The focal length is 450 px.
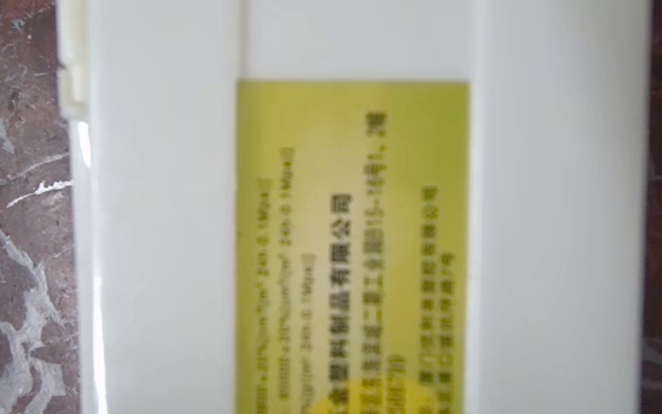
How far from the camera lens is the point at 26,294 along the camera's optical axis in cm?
16.5

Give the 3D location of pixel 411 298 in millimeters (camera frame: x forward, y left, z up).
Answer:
(55, -9, -10)

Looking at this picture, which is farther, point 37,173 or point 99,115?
point 37,173

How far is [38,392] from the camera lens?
0.166 meters

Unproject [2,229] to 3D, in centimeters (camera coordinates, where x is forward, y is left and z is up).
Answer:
(16.5, 12.3, -0.8)

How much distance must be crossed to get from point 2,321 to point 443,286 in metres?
0.179

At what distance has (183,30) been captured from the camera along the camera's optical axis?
5.4cm

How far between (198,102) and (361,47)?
21mm

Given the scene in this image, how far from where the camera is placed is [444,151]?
0.181ft

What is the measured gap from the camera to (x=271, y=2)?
5.4cm

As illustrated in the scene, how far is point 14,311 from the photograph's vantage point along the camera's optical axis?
16.6 centimetres

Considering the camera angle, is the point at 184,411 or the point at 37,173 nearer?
the point at 184,411

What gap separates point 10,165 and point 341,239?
6.46 inches

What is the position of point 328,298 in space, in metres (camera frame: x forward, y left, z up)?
(0.055, 0.000, -0.010)

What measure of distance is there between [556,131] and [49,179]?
0.560 ft

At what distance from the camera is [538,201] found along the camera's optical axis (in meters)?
0.055

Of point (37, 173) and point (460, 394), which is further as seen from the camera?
point (37, 173)

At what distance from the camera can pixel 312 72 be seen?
55mm

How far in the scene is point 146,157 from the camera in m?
0.054

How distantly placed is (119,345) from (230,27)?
0.038 m
